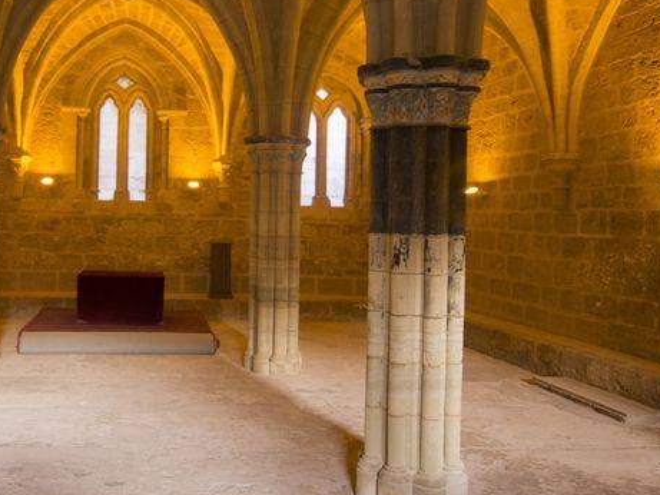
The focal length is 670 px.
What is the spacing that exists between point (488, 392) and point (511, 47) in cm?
485

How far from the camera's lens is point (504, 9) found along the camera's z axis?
9528mm

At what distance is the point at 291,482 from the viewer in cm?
520

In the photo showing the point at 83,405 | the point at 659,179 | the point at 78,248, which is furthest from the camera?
the point at 78,248

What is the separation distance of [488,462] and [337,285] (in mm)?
9359

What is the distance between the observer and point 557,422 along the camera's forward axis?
7.47m

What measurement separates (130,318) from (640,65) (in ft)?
25.0

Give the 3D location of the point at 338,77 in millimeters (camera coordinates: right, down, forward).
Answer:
(91, -3714, 14928)

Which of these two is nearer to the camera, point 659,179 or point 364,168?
point 659,179

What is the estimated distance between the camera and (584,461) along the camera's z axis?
6343mm

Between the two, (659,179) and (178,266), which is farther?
(178,266)

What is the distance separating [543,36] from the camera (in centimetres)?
959

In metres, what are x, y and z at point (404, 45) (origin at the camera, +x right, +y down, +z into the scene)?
(0.48, -1.42, 4.88)

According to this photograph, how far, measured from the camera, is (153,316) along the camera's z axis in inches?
406

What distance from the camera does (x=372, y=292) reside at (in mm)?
5028

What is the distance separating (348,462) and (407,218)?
2.21 m

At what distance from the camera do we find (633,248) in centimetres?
910

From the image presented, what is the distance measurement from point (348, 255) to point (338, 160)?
2154 millimetres

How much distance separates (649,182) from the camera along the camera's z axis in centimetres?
886

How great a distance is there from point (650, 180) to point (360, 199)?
7074 millimetres

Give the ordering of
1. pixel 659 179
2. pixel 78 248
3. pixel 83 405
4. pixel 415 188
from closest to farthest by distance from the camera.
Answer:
pixel 415 188 < pixel 83 405 < pixel 659 179 < pixel 78 248

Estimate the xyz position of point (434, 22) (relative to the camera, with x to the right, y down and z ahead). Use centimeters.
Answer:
(68, -157, 488)
